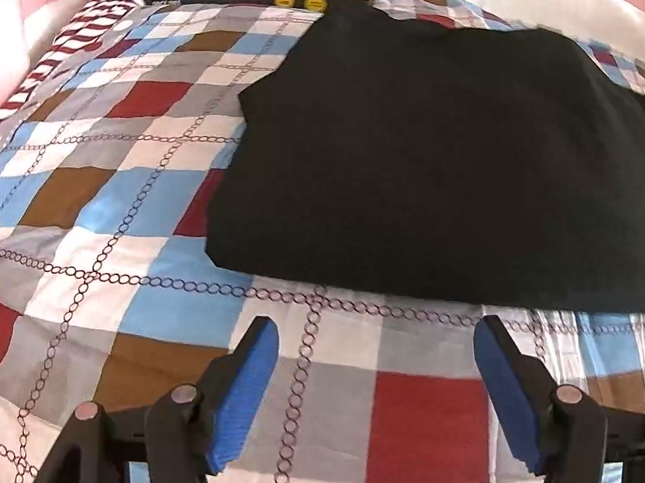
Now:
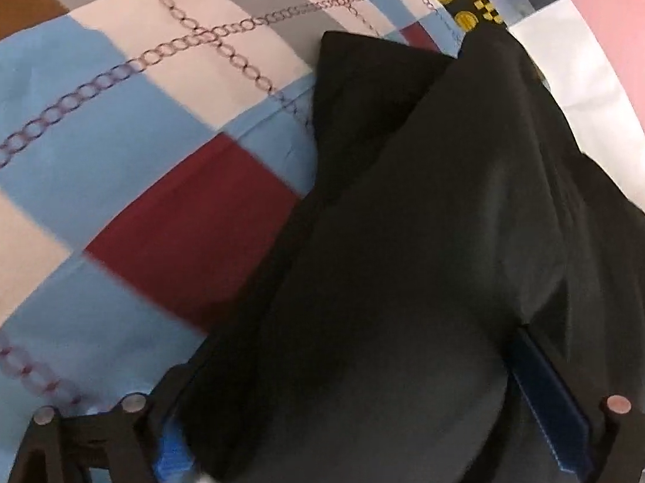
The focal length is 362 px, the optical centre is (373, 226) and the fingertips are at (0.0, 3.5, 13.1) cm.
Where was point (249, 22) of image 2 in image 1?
[199, 119]
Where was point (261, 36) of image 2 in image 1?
[208, 121]
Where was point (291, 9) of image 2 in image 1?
[217, 97]
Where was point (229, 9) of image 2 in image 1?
[186, 121]
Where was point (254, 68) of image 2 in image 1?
[212, 137]
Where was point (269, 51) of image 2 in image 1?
[215, 124]
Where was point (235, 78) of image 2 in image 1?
[206, 146]
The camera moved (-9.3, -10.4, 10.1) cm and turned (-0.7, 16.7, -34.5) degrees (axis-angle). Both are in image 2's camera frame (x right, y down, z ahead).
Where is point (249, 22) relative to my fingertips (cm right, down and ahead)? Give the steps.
In image 1: (199, 119)
Lens distortion: significant, but it mostly cancels in the depth
Without the rotation = (199, 119) rotated by (0.7, -16.7, 34.5) degrees = (169, -33)
Disparity in x = 169 - 249 = -80 px
Pixels from centre = 169 - 373 = -204 px
Depth = (focal length × move right - pixels from centre × move ahead) / disparity = (362 × (-9.3) - (-204) × 10.1) / (-80) = (-3366.6 - (-2060.4)) / (-80) = -1306.2 / (-80) = 16.3 cm
Right of the camera ≈ -6.7 cm
Down from the camera ≈ -10.9 cm
Offset = (right, down, depth) - fingertips = (-6.7, -10.9, 16.3) - (0.0, 3.5, 13.1) = (-6.7, -14.4, 3.2) cm
Is that point where the fingertips would close? no
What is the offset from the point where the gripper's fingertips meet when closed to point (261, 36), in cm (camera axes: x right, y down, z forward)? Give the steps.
In image 1: (208, 121)
Lens distortion: significant, but it mostly cancels in the depth
Without the rotation = (208, 121) rotated by (0.7, -16.7, 34.5) degrees = (178, -23)
Disparity in x = 178 - 261 = -83 px
Pixels from centre = 178 - 373 = -195 px
Depth = (focal length × move right - pixels from centre × move ahead) / disparity = (362 × (-9.3) - (-195) × 10.1) / (-83) = (-3366.6 - (-1969.5)) / (-83) = -1397.1 / (-83) = 16.8 cm
Right of the camera ≈ -6.1 cm
Down from the camera ≈ -10.2 cm
Offset = (right, down, depth) - fingertips = (-6.1, -10.2, 16.8) - (0.0, 3.5, 13.1) = (-6.1, -13.7, 3.7) cm
Is that point where the fingertips would close? no
